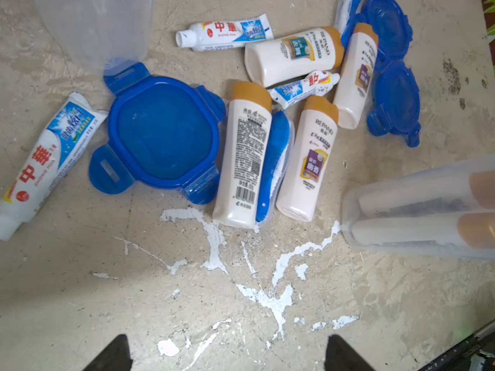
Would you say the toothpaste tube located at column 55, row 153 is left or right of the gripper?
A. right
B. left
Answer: B
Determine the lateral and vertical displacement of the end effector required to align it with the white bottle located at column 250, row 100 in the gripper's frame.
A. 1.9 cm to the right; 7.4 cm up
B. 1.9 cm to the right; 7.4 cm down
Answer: A
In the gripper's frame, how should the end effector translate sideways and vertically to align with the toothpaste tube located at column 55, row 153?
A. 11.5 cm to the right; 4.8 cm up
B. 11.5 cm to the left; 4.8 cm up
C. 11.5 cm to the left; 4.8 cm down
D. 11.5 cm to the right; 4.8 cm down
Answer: B
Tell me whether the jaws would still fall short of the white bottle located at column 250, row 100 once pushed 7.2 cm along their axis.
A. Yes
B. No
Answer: A
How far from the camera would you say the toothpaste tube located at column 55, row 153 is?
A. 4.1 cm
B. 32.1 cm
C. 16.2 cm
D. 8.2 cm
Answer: C
